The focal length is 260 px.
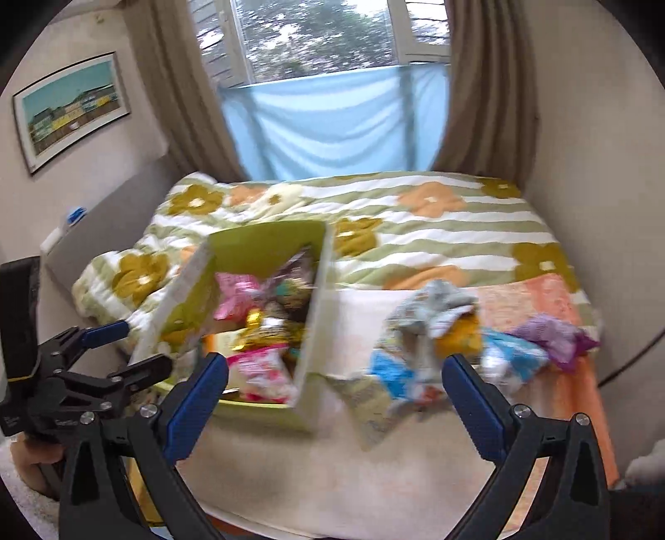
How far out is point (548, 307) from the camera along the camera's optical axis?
334 millimetres

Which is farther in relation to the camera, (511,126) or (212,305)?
(511,126)

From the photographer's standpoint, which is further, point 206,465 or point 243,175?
point 243,175

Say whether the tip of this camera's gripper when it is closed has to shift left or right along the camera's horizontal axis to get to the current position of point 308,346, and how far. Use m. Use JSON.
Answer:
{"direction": "left", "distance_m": 0.025}

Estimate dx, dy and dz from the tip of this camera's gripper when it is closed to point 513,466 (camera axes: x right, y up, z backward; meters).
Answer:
(0.046, -0.011, 0.090)

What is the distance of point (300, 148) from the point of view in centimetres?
136.6

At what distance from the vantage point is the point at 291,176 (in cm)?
148.7

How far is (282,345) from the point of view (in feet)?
1.051

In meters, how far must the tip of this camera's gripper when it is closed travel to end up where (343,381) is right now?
0.166

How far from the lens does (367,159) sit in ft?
4.464

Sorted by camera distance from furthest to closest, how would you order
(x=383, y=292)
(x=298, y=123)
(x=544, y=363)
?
(x=298, y=123)
(x=383, y=292)
(x=544, y=363)

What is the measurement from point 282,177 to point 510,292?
4.801 feet

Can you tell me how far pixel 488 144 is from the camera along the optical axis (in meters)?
0.978

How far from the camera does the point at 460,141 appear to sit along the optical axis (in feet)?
3.352

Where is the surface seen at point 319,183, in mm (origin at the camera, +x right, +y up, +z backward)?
(-60, 478, -1152)

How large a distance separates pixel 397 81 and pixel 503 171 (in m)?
0.751

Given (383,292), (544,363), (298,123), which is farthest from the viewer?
(298,123)

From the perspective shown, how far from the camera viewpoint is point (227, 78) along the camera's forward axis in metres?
1.081

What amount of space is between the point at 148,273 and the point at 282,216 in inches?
24.18

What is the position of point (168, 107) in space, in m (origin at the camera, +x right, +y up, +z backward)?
(-0.985, 1.059, -1.013)

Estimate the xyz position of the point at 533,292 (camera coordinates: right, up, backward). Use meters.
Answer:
(0.377, -0.017, -0.369)

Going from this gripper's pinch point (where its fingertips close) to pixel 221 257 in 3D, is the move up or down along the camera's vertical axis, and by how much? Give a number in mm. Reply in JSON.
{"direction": "up", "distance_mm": 87}

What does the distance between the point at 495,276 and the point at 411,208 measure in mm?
432

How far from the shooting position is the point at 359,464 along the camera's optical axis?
0.251m

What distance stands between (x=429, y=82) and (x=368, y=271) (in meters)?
1.165

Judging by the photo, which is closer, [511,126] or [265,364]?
[265,364]

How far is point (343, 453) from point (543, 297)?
0.430m
